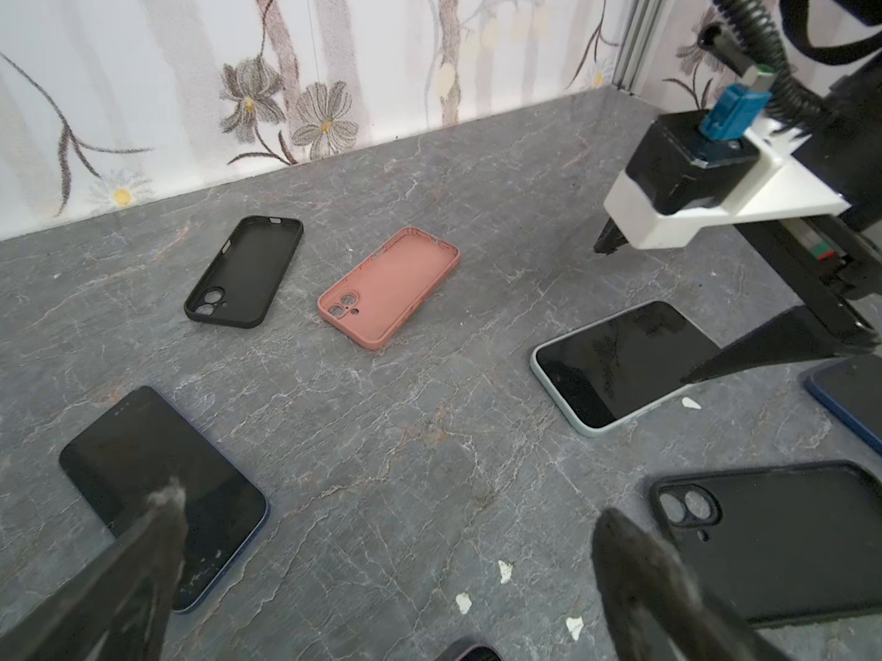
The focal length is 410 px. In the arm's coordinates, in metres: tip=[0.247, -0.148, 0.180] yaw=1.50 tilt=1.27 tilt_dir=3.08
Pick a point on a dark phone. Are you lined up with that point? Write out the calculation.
Dark phone: at (129, 455)
Where the gripper would land if lowered vertically: (387, 651)
Offset right in the picture ≈ -0.176 m
Offset up in the picture ≈ 0.098 m
Picture right, in the arm's axes = (cos(yaw), sin(yaw)) = (cos(1.50), sin(1.50)) = (0.071, 0.997)
Picture up, in the arm's axes = (-sin(yaw), cos(yaw)) = (-0.997, 0.071)
Move = offset right * picture right + offset up * picture up = -0.176 * (0.071, 0.997) + 0.098 * (-0.997, 0.071) = (-0.110, -0.169) m
Target = tip + move = (0.247, -0.148) + (-0.110, -0.169) = (0.137, -0.317) m
Length of the move = sqrt((-0.110)^2 + (-0.169)^2) = 0.202 m
Lined up (within 0.02 m)? 0.202 >= 0.02, so no
